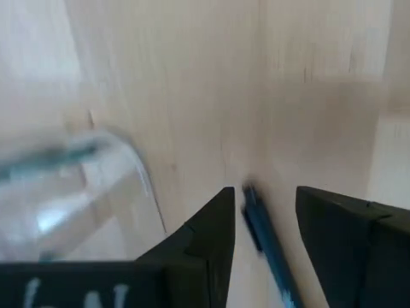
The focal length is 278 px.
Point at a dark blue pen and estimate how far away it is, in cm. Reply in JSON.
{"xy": [264, 241], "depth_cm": 14.0}
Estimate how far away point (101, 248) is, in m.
0.18
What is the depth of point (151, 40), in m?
0.13
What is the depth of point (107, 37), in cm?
13.0
